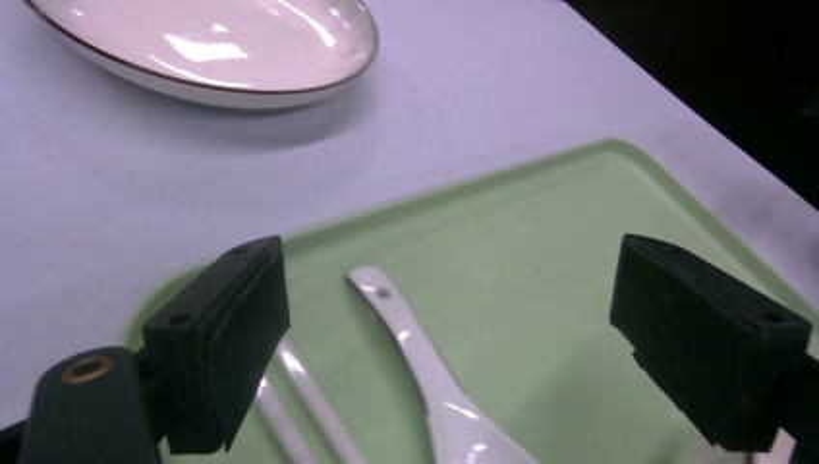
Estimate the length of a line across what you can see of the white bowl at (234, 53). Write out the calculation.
Actual size ≈ 14.3 cm
Opposite edges: (84, 54), (373, 54)
Size in pixels = 373 - 84 = 289 px
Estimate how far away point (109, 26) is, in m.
0.22
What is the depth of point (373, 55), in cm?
25.4
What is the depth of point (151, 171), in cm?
18.8
